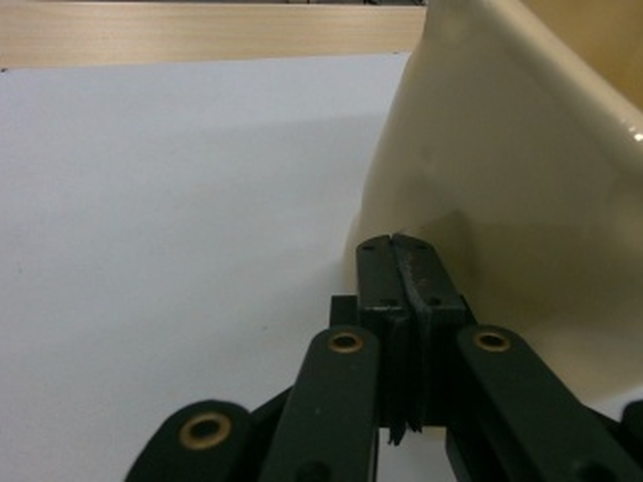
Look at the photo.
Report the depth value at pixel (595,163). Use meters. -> About 0.060 m.
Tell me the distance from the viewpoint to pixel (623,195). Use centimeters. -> Approximately 5.8 cm.
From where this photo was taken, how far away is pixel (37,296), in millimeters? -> Close to 146 mm.
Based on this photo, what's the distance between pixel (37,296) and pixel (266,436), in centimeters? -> Looks like 11.8 cm.
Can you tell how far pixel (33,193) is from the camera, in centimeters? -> Close to 16.9 cm.
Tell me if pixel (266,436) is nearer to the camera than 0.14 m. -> Yep.
